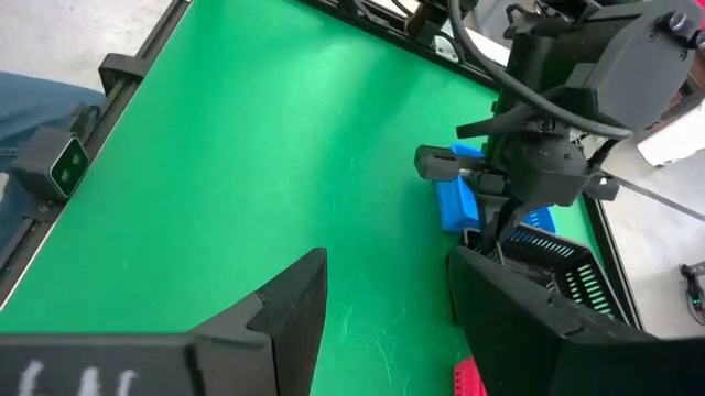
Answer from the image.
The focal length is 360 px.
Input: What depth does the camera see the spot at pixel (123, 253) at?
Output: 30.6 cm
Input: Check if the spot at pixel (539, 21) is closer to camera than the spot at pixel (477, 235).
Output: yes
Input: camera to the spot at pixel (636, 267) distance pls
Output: 212.5 cm
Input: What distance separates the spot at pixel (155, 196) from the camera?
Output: 34.1 cm
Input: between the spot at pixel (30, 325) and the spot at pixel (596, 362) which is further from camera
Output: the spot at pixel (30, 325)
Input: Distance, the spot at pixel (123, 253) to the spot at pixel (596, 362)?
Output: 34.7 cm
